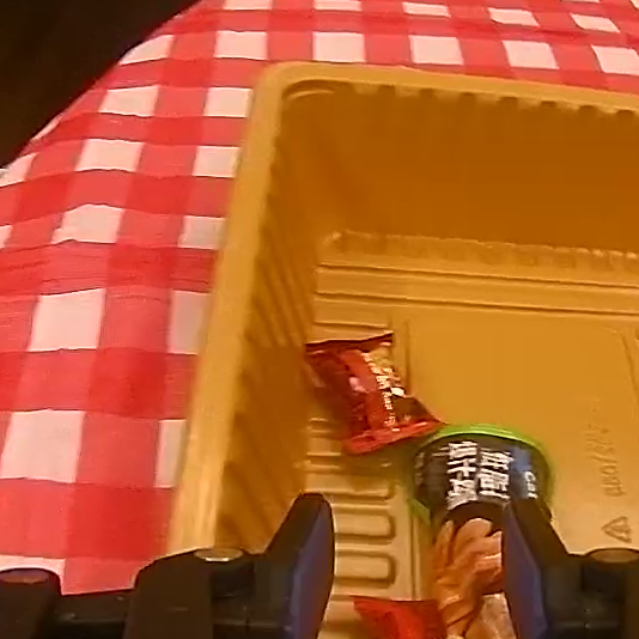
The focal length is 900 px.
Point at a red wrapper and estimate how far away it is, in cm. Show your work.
Position in the image: (361, 381)
Endpoints: (353, 340), (393, 442)
Size in the image = √((393 − 353)² + (442 − 340)²) = 110 px
True size ≈ 3.8 cm
Depth = focal length × true size / size in the image = 900 × 3.8 / 110 = 31.1 cm
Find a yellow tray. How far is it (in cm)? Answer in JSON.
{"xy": [614, 279], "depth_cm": 37.5}
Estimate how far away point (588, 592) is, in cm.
10.6
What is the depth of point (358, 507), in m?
0.285
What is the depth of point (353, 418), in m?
0.296
